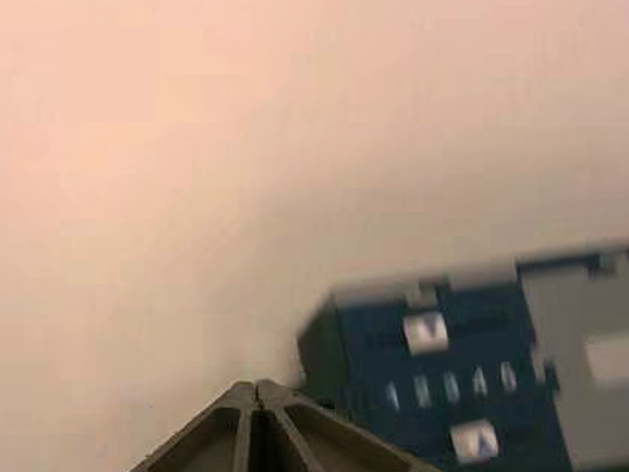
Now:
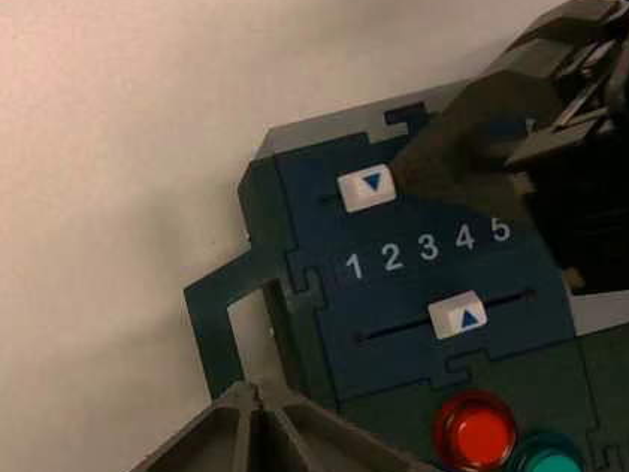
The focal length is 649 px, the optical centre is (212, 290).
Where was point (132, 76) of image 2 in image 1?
[224, 250]
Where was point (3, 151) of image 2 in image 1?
[119, 295]
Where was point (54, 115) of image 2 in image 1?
[161, 272]
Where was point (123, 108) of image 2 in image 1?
[214, 272]
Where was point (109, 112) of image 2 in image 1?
[204, 274]
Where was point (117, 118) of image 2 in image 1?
[209, 279]
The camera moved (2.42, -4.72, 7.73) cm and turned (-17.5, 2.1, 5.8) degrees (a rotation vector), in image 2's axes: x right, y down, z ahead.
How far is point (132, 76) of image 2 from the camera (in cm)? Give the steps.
Same point in image 1: (224, 250)
Lens distortion: small
With the camera's turn undone = (224, 250) rotated by (17.5, -2.1, -5.8) degrees = (185, 41)
Parallax in x = 185 - 132 = 53 px
Pixels from centre = 185 - 212 = -27 px
Depth = (focal length × move right - pixels from centre × move ahead) / parallax = (649 × 2.42 - (-27) × 7.73) / 53 = (1570.58 - (-208.71)) / 53 = 1779.29 / 53 = 33.6 cm
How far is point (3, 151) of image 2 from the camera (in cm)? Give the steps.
Same point in image 1: (119, 295)
Lens distortion: small
With the camera's turn undone = (119, 295) rotated by (17.5, -2.1, -5.8) degrees = (80, 102)
Parallax in x = 80 - 3 = 77 px
Pixels from centre = 80 - 212 = -132 px
Depth = (focal length × move right - pixels from centre × move ahead) / parallax = (649 × 2.42 - (-132) × 7.73) / 77 = (1570.58 - (-1020.36)) / 77 = 2590.94 / 77 = 33.6 cm
